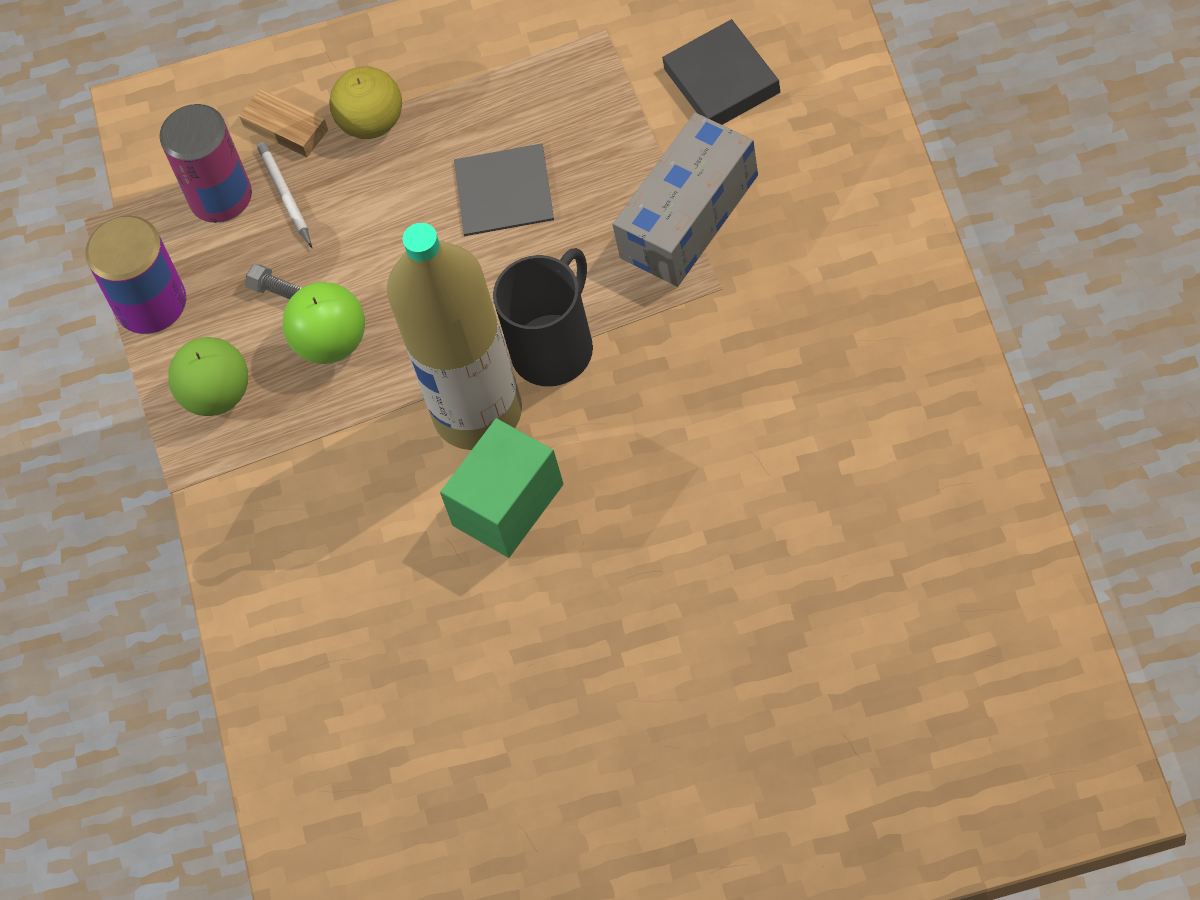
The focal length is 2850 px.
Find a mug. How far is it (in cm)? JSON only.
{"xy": [545, 317], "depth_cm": 278.2}
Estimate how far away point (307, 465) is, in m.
2.742
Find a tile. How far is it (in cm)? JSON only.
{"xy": [503, 189], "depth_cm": 285.9}
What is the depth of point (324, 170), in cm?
290.2
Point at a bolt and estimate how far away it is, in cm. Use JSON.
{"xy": [268, 282], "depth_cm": 282.4}
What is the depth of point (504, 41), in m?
2.952
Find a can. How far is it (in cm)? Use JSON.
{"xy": [206, 163], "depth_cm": 279.3}
